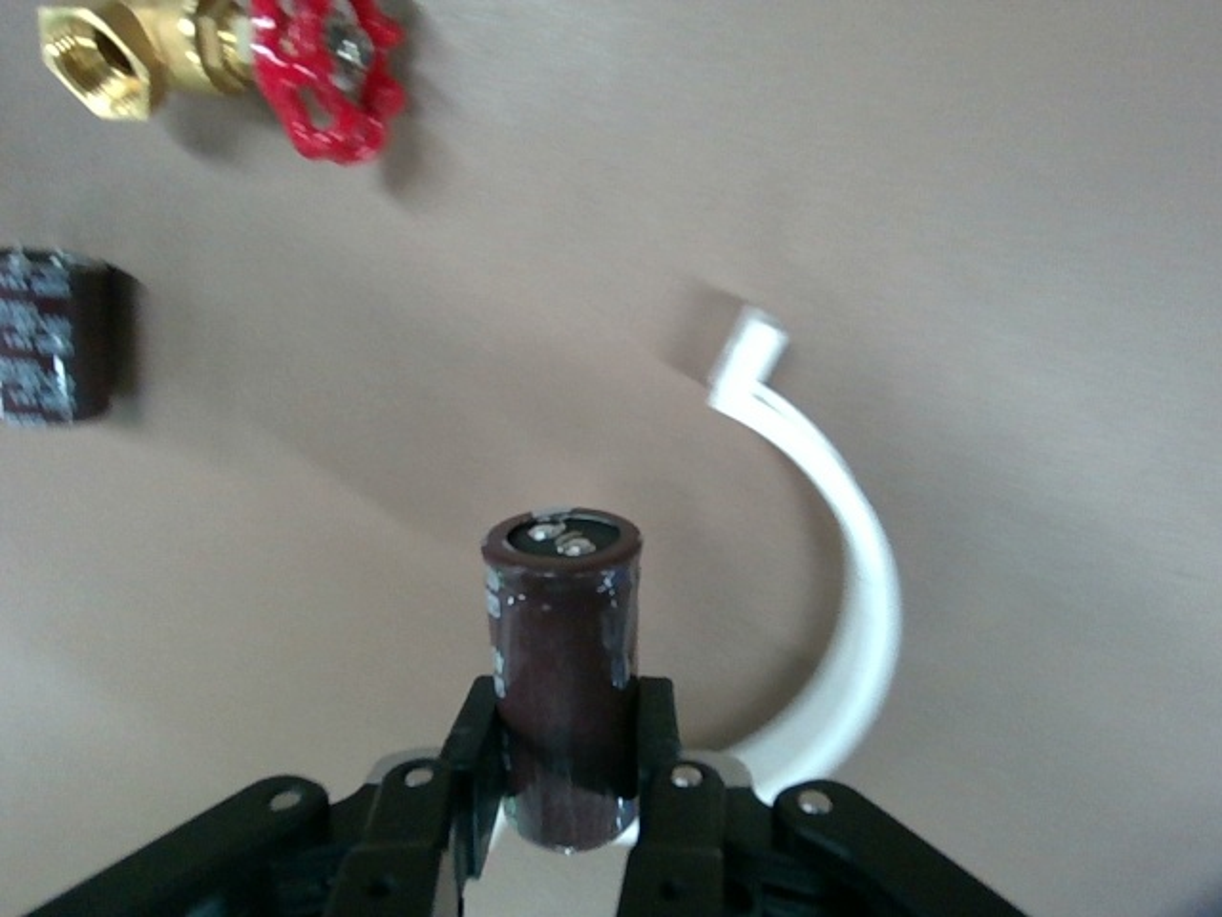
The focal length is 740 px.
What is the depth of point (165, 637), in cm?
26.3
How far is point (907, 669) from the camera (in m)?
0.246
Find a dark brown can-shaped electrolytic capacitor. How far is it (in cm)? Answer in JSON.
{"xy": [562, 564], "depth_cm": 13.4}
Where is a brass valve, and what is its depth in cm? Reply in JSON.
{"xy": [121, 52], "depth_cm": 17.5}
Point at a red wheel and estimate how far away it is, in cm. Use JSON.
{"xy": [302, 46], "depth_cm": 15.7}
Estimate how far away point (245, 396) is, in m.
0.231
